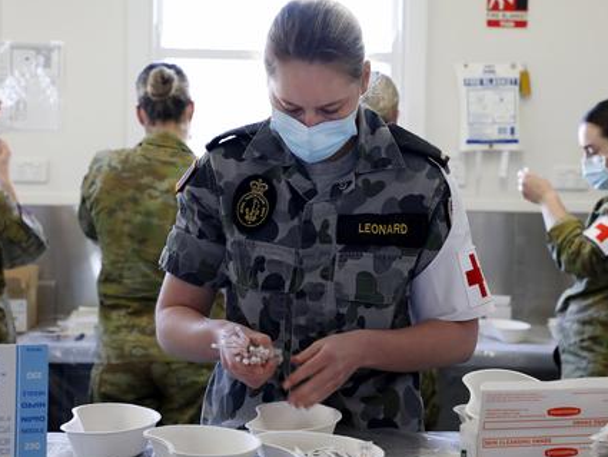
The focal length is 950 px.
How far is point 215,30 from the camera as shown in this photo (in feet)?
13.1

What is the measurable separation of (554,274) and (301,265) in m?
2.46

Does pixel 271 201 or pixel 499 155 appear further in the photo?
pixel 499 155

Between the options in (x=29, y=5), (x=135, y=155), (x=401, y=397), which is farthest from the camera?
(x=29, y=5)

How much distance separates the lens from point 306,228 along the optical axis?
1731 mm

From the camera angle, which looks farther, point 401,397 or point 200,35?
point 200,35

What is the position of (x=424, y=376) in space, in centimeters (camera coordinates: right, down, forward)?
(35, 43, 280)

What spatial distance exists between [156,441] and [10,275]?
7.56ft

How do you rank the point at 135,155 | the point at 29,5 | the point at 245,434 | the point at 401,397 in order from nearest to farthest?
1. the point at 245,434
2. the point at 401,397
3. the point at 135,155
4. the point at 29,5

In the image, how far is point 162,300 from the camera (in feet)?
6.02

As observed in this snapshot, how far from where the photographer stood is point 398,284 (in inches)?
68.7

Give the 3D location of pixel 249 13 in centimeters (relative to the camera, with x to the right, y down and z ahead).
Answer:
(-23, -90, 400)

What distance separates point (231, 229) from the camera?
1.76 metres

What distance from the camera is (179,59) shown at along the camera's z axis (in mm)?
3974

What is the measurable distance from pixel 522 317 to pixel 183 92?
183 centimetres

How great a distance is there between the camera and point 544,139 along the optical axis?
3978 millimetres

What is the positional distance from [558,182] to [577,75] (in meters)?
0.46

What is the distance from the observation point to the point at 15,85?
3.89 metres

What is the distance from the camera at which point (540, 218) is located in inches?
156

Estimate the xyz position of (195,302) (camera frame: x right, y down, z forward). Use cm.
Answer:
(-21, 14, 183)

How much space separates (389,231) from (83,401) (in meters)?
1.92

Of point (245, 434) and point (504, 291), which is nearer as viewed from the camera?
point (245, 434)

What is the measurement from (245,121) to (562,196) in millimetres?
1381
